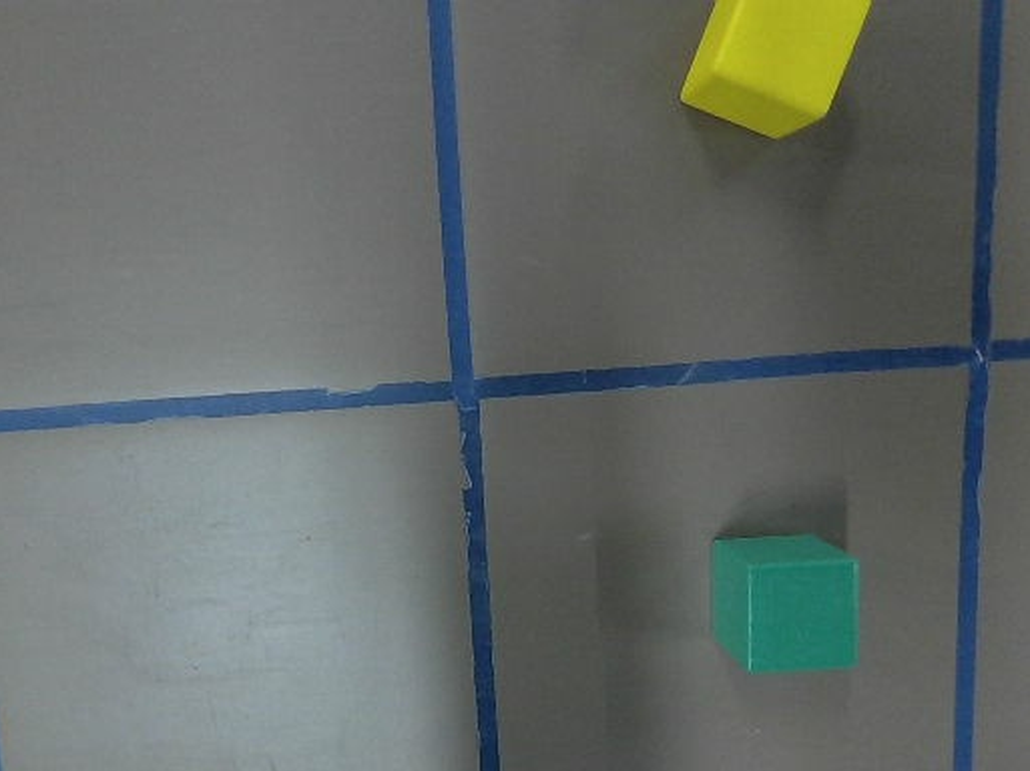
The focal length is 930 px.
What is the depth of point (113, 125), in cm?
40.0
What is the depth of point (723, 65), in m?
0.364
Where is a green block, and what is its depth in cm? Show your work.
Pixel: (788, 591)
Edge pixels: (713, 604), (858, 604)
Apparent size = 858 - 713 = 145 px
Actual size ~ 6.3 cm
Distance = focal length * actual size / apparent size = 930 * 6.3 / 145 = 40.4 cm
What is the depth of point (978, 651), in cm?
46.0
